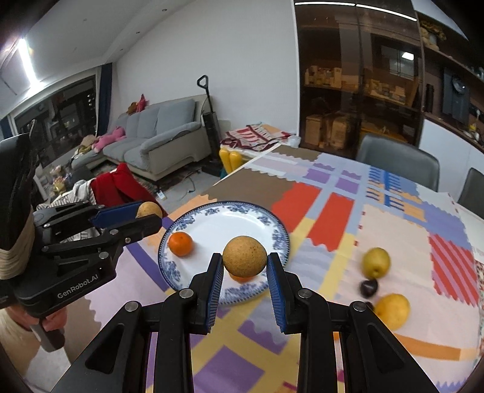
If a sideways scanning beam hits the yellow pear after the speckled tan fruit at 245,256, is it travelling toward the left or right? right
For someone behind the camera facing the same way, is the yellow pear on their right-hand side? yes
